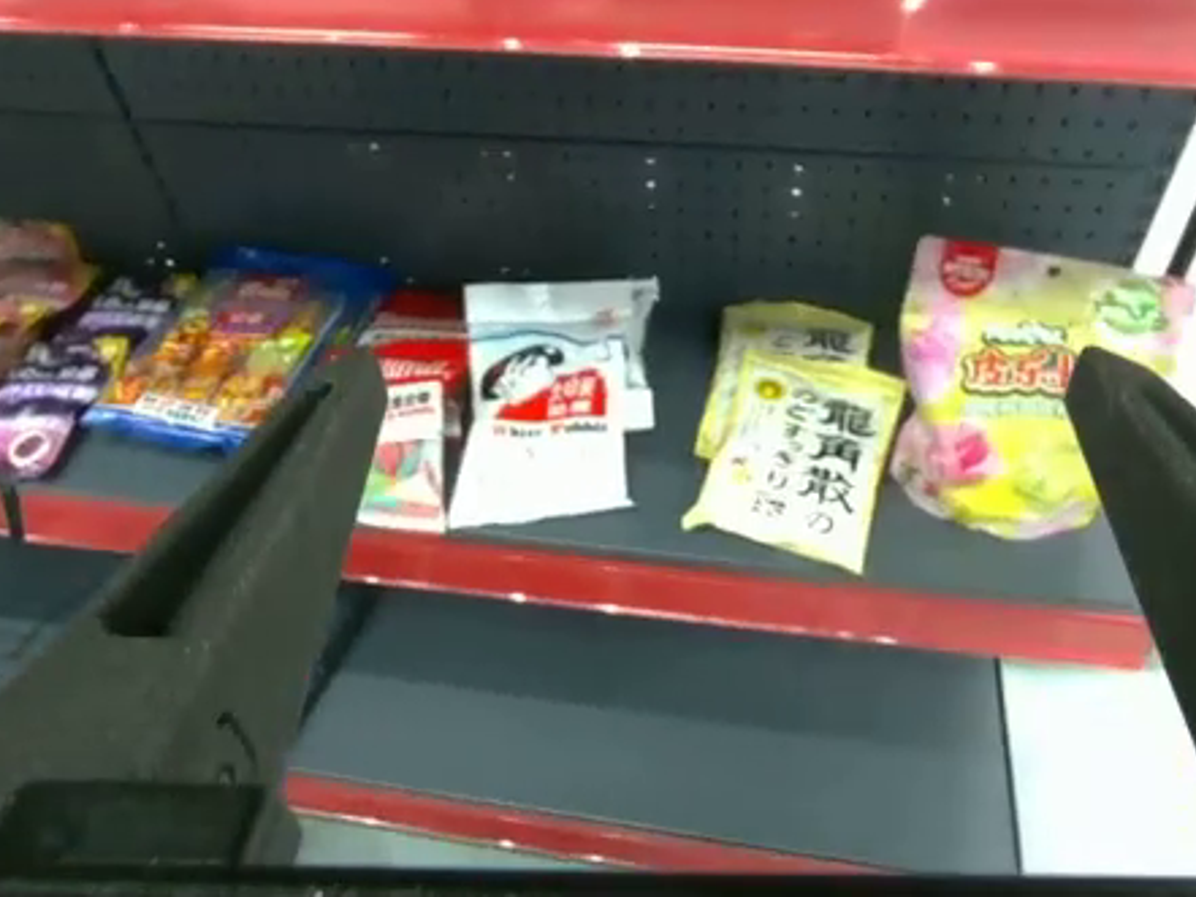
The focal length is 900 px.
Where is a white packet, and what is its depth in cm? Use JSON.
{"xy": [543, 451], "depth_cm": 69.7}
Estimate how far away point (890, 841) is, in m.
0.903
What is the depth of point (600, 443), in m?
0.702
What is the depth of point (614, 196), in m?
0.793
